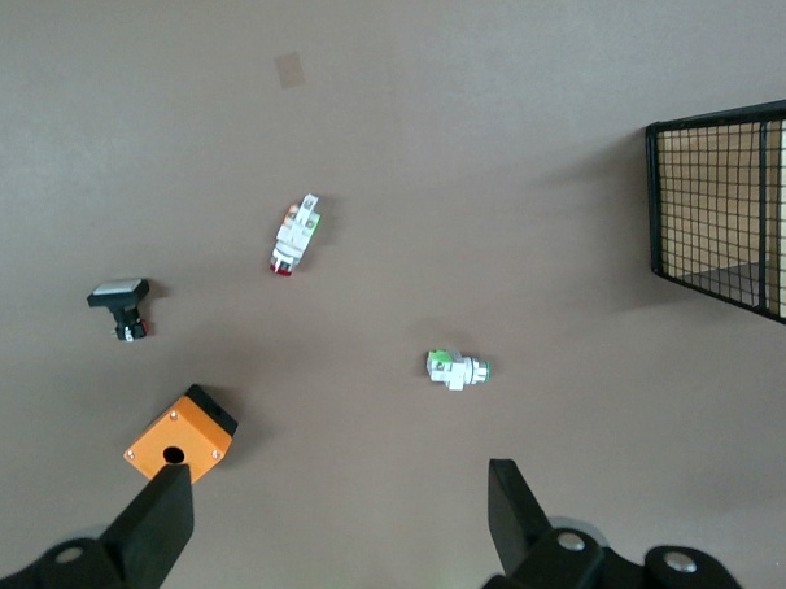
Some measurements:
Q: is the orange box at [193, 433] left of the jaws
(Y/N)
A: Y
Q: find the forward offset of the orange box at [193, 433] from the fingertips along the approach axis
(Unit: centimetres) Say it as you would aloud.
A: Thirty-two centimetres
